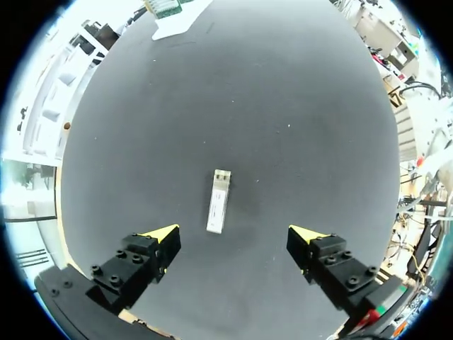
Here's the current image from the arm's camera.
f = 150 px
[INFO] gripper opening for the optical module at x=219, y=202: 0.6 inches
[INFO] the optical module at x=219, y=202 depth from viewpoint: 5.0 inches
